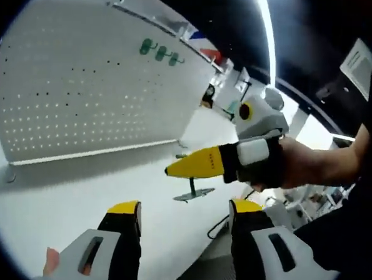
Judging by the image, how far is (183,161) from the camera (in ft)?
0.360

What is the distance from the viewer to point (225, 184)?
1.634ft

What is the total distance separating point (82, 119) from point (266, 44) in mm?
3892

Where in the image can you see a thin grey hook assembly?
(193,189)

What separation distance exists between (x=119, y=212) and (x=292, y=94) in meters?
5.987

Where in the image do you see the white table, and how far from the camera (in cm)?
(75, 192), 20.1 cm

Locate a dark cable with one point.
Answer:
[217,224]

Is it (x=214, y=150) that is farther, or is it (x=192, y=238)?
(x=192, y=238)

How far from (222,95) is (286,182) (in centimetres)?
524.8

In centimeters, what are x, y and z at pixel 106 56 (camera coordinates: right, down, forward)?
(-16.2, -17.3, 19.8)

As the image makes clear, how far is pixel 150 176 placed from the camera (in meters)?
0.366

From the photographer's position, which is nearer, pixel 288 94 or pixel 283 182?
pixel 283 182

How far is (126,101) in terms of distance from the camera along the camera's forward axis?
312 mm

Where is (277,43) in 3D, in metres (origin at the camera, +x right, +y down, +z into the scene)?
(2.165, -2.255, 1.933)

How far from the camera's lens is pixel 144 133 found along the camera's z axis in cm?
44.1

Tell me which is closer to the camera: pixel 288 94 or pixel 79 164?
pixel 79 164

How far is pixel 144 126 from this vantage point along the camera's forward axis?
0.419 meters

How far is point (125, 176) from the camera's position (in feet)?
1.060

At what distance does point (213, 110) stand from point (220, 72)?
2.912m

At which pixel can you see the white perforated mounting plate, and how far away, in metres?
(88, 92), 0.216 metres

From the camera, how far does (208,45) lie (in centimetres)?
336.4
